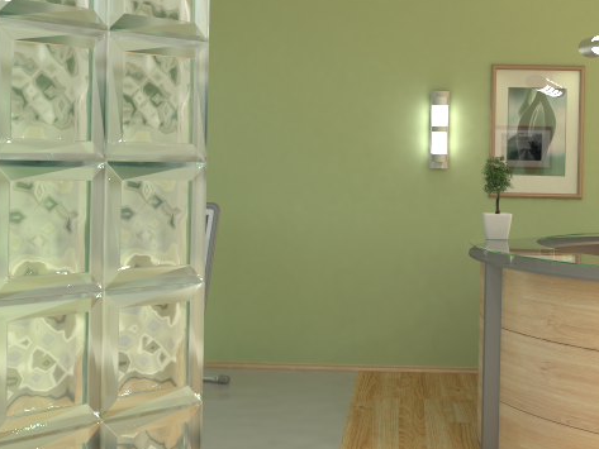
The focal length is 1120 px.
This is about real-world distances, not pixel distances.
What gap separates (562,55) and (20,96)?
7.09 meters

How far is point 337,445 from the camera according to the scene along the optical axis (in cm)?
632

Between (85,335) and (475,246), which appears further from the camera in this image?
(475,246)

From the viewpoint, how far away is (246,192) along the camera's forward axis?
852 centimetres

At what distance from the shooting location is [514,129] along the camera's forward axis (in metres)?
8.29

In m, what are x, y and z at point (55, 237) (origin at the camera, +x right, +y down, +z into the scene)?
(-0.36, 0.02, 1.69)

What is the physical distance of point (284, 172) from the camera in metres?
8.48

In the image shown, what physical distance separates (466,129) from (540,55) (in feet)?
2.57

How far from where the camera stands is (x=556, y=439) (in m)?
5.44

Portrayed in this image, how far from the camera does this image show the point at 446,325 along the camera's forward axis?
8433mm

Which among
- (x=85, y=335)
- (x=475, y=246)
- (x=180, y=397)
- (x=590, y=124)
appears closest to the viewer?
(x=85, y=335)

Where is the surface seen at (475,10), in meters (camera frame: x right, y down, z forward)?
(1.32, -1.60, 8.28)

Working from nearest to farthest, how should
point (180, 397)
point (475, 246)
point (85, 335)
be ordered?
point (85, 335)
point (180, 397)
point (475, 246)

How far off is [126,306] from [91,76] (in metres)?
0.36

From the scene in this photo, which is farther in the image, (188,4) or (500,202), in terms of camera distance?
(500,202)

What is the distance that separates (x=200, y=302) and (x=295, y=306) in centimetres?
666

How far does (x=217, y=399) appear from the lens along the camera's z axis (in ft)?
24.6

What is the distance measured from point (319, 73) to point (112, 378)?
6.78 m

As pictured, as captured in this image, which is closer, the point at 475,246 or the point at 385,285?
the point at 475,246

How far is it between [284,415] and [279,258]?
68.7 inches

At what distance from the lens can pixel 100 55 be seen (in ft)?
5.67

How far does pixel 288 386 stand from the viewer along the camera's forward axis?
26.0 feet

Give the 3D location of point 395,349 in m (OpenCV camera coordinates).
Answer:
(0.73, 0.94, 8.48)
